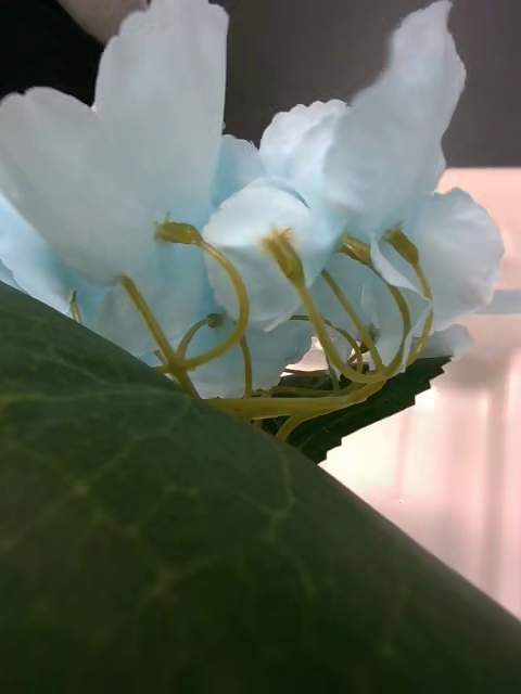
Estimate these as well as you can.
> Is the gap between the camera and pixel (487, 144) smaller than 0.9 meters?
yes
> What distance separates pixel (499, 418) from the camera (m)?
0.294 meters
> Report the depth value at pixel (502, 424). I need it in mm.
292 millimeters
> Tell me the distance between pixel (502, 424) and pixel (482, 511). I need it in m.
0.061 meters
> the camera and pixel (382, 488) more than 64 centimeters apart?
no
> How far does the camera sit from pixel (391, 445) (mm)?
303 millimeters
